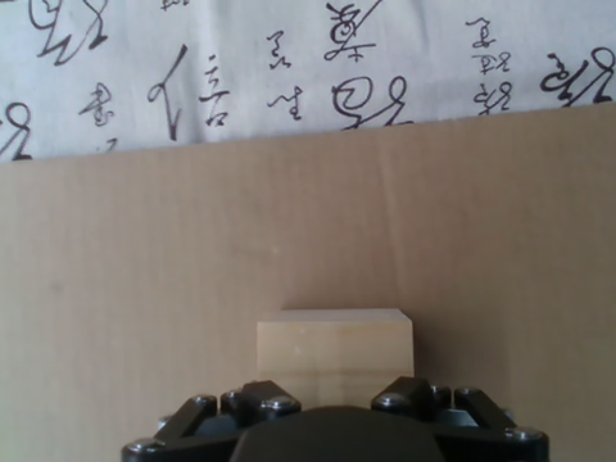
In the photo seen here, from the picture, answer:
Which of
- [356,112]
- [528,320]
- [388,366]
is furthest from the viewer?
[356,112]

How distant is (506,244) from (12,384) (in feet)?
0.819

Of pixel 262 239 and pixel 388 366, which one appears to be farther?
pixel 262 239

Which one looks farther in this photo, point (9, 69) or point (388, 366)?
point (9, 69)

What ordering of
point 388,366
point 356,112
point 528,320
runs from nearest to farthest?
point 388,366
point 528,320
point 356,112

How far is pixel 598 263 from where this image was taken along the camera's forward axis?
280 mm

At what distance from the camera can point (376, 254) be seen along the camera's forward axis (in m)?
0.288

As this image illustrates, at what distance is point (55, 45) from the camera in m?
0.313

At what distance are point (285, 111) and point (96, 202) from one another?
105 millimetres

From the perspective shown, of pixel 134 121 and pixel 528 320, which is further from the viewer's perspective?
pixel 134 121

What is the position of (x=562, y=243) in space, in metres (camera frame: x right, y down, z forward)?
(0.127, 0.006, 0.283)

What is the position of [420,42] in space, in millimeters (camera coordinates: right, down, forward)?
(59, -99, 302)

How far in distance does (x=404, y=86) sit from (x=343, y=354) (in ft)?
0.535

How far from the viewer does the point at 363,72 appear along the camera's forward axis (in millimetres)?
301

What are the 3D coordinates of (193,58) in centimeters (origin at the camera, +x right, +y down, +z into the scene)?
(-6.0, -9.0, 30.8)

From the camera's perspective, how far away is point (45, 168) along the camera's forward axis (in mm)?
302

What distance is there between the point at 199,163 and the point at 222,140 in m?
0.017

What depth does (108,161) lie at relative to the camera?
301 mm

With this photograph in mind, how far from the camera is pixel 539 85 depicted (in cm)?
29.4

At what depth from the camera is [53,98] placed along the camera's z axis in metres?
0.310

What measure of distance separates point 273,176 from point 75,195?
9.9 cm

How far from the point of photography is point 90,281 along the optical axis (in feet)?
0.963
